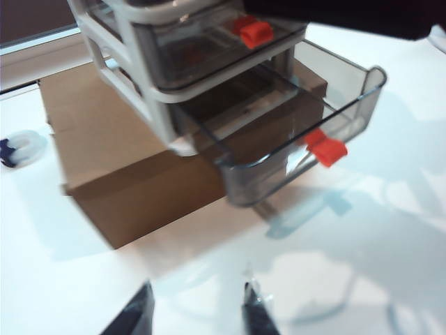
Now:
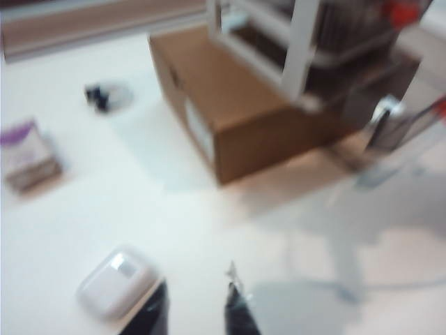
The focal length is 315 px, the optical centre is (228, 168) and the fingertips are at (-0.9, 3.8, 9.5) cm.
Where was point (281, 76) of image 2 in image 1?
[150, 115]
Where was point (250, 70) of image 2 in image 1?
[133, 108]
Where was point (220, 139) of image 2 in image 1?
[81, 201]
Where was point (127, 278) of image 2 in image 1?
out of view
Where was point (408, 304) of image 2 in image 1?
out of view
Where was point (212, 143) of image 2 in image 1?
[78, 205]
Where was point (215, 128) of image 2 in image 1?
[70, 190]
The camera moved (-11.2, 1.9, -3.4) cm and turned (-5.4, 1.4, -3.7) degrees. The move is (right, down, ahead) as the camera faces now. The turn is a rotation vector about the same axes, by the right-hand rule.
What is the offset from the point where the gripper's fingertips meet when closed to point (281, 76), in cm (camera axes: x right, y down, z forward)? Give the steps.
In image 1: (150, 115)
Lens distortion: small
Without the rotation = (150, 115) rotated by (5.4, -1.4, 3.7) degrees = (145, 78)
Disparity in x = 145 - 281 = -136 px
Pixels from centre = 145 - 228 = -83 px
Depth = (focal length * move right - pixels from centre * move ahead) / disparity = (315 * (-11.2) - (-83) * (-3.4)) / (-136) = (-3528 - 282.2) / (-136) = -3810.2 / (-136) = 28.0 cm
Right of the camera = (x - centre x) * depth / focal length = (281 - 228) * 28.0 / 315 = 4.7 cm
Down from the camera = (y - centre y) * depth / focal length = (76 - 168) * 28.0 / 315 = -8.2 cm
Offset = (right, down, depth) - fingertips = (4.7, -8.2, 28.0) - (-0.9, 3.8, 9.5) = (5.6, -12.0, 18.5) cm
Between the fingers? no
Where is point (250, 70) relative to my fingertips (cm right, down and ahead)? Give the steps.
In image 1: (133, 108)
Lens distortion: small
Without the rotation = (133, 108) rotated by (5.4, -1.4, 3.7) degrees = (127, 69)
Disparity in x = 127 - 250 = -123 px
Pixels from centre = 127 - 228 = -101 px
Depth = (focal length * move right - pixels from centre * move ahead) / disparity = (315 * (-11.2) - (-101) * (-3.4)) / (-123) = (-3528 - 343.4) / (-123) = -3871.4 / (-123) = 31.5 cm
Right of the camera = (x - centre x) * depth / focal length = (250 - 228) * 31.5 / 315 = 2.2 cm
Down from the camera = (y - centre y) * depth / focal length = (70 - 168) * 31.5 / 315 = -9.8 cm
Offset = (right, down, depth) - fingertips = (2.2, -9.8, 31.5) - (-0.9, 3.8, 9.5) = (3.1, -13.6, 22.0) cm
Between the fingers? no
